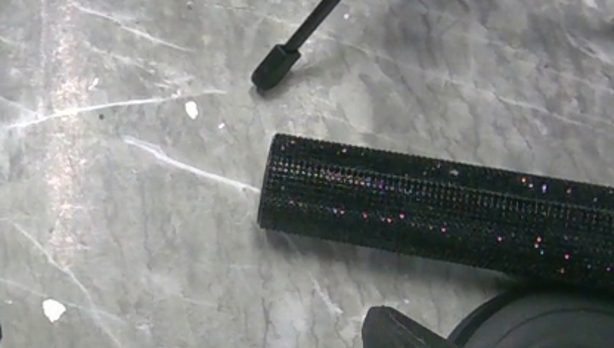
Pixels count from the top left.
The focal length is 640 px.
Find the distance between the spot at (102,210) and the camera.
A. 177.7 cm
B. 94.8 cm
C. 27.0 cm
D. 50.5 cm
C
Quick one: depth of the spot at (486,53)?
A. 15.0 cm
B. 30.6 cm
B
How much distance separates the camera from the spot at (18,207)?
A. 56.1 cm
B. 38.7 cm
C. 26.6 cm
C
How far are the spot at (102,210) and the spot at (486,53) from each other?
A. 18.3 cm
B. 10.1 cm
A
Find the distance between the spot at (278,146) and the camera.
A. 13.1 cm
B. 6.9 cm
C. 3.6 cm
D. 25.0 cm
D
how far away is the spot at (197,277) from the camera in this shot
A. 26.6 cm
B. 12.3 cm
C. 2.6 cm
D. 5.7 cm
A
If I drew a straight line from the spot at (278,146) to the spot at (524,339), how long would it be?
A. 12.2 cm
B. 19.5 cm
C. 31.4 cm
A
